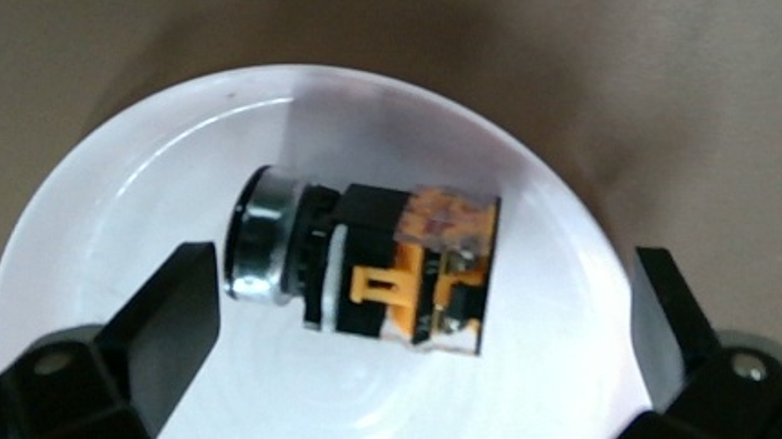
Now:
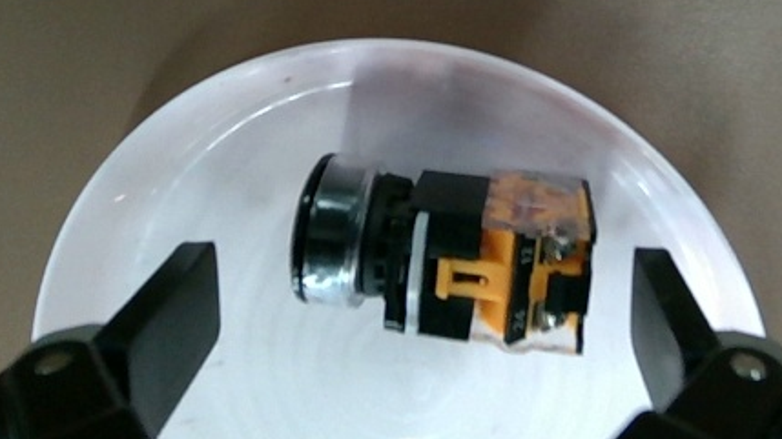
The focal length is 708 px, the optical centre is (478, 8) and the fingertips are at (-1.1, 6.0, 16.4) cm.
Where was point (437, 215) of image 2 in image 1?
[354, 228]
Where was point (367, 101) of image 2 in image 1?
[305, 117]
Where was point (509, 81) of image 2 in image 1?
[431, 107]
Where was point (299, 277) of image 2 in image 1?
[230, 278]
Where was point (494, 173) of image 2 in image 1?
[417, 189]
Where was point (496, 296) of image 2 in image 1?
[406, 301]
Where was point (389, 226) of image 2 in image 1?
[310, 236]
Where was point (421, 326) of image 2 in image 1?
[338, 326]
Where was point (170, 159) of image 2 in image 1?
[120, 165]
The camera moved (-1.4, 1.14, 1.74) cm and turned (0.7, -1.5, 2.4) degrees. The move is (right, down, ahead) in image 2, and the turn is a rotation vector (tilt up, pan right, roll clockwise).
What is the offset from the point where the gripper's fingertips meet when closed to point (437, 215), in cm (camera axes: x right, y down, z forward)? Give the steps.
Same point in image 1: (354, 228)
Lens distortion: small
With the camera's turn undone = (354, 228) rotated by (-0.7, 1.5, -2.4) degrees = (382, 241)
Shift in x = 382 - 437 = -55 px
Pixels from centre = 382 - 478 = -96 px
Depth = (focal length * move right - pixels from centre * move ahead) / shift = (708 * (-1.4) - (-96) * 1.74) / (-55) = (-991.2 - (-167.04)) / (-55) = -824.16 / (-55) = 15.0 cm
Right of the camera = (x - centre x) * depth / focal length = (437 - 478) * 15.0 / 708 = -0.9 cm
Down from the camera = (y - centre y) * depth / focal length = (215 - 8) * 15.0 / 708 = 4.4 cm
Offset = (right, down, depth) - fingertips = (-0.9, 4.4, 15.0) - (-1.1, 6.0, 16.4) = (0.2, -1.6, -1.4) cm
Would closing now pinch that exact spot? maybe
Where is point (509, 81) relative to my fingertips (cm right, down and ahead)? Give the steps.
Same point in image 1: (431, 107)
Lens distortion: small
With the camera's turn undone = (431, 107) rotated by (-0.7, 1.5, -2.4) degrees = (454, 117)
Shift in x = 454 - 509 = -55 px
Pixels from centre = 454 - 478 = -24 px
Depth = (focal length * move right - pixels from centre * move ahead) / shift = (708 * (-1.4) - (-24) * 1.74) / (-55) = (-991.2 - (-41.76)) / (-55) = -949.44 / (-55) = 17.3 cm
Right of the camera = (x - centre x) * depth / focal length = (509 - 478) * 17.3 / 708 = 0.8 cm
Down from the camera = (y - centre y) * depth / focal length = (81 - 8) * 17.3 / 708 = 1.8 cm
Offset = (right, down, depth) - fingertips = (0.8, 1.8, 17.3) - (-1.1, 6.0, 16.4) = (1.9, -4.2, 0.9) cm
Would closing now pinch that exact spot? no
